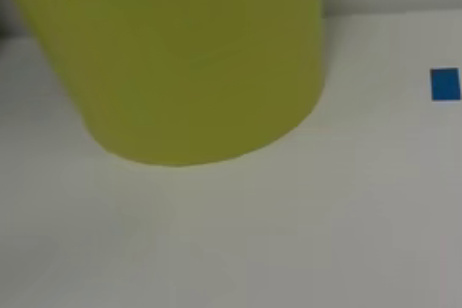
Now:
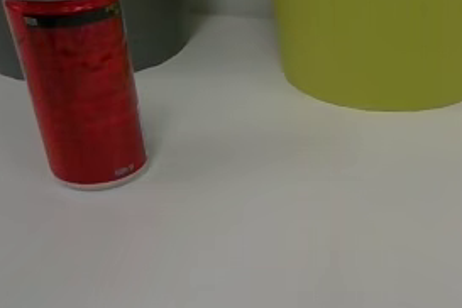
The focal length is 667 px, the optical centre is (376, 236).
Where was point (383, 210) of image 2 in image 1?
out of view
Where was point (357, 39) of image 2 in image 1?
[142, 98]
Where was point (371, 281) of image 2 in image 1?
out of view
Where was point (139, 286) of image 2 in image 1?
out of view
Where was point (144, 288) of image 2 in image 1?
out of view
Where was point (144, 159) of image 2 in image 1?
out of view
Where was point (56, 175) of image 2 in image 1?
out of view
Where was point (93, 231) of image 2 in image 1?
out of view
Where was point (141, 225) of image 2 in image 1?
out of view
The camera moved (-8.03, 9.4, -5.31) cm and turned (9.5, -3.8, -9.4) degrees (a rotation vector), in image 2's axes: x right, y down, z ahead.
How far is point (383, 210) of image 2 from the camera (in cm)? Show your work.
Match in image 1: out of view, so can't triangulate
Estimated depth ~ 35.4 cm
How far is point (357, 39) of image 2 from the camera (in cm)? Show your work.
Match in image 1: (142, 98)
Lens distortion: small
Corrected for the turn = (142, 98) rotated by (-9.5, 3.8, 9.4) degrees = (211, 181)
Parallax in x = 211 - 357 = -146 px
Pixels from centre = 211 - 376 = -165 px
Depth = (focal length * move right - pixels from centre * move ahead) / parallax = (667 * (-8.03) - (-165) * (-5.31)) / (-146) = (-5356.01 - 876.15) / (-146) = -6232.16 / (-146) = 42.7 cm
